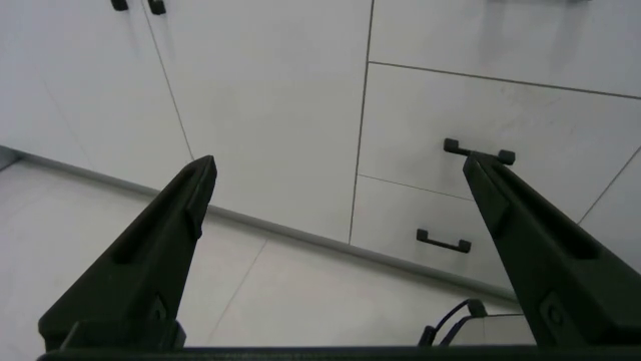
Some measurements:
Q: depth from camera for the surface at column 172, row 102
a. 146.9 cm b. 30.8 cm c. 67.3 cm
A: c. 67.3 cm
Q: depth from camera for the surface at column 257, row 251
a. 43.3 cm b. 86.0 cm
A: b. 86.0 cm
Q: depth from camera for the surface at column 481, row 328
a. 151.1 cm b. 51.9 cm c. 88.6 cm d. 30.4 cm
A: b. 51.9 cm
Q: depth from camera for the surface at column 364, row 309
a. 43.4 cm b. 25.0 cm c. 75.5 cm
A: c. 75.5 cm
